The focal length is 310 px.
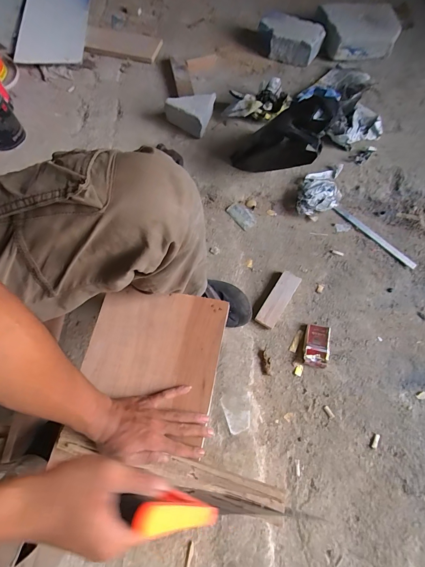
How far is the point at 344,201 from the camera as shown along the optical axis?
88.6 cm

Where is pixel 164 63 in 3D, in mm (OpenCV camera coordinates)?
(-162, -734, 1024)

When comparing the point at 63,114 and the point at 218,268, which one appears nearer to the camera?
the point at 218,268

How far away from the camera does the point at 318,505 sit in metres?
0.642

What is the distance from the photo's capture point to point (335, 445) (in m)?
0.679

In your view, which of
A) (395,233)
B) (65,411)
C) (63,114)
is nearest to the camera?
(65,411)

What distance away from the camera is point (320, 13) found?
1.022 m

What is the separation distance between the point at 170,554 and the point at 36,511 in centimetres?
50.4

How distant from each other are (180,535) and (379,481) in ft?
1.416

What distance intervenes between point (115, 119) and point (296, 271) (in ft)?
2.386

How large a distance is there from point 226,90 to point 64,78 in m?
0.539

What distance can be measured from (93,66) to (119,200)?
3.459ft

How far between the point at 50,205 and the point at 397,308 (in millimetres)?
808

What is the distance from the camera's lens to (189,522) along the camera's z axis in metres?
0.287

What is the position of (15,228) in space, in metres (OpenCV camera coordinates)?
(-0.192, -0.054, 0.298)

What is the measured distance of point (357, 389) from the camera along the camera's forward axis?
0.713 meters

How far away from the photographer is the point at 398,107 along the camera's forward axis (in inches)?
40.54

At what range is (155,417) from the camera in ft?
1.500

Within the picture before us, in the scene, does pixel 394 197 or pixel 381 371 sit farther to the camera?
pixel 394 197

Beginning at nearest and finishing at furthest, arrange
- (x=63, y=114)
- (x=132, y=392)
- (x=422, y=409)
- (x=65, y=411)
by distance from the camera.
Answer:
(x=65, y=411)
(x=132, y=392)
(x=422, y=409)
(x=63, y=114)

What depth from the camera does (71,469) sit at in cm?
26.0

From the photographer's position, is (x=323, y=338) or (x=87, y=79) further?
(x=87, y=79)

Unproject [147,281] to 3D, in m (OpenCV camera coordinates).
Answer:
(-0.098, -0.003, 0.464)
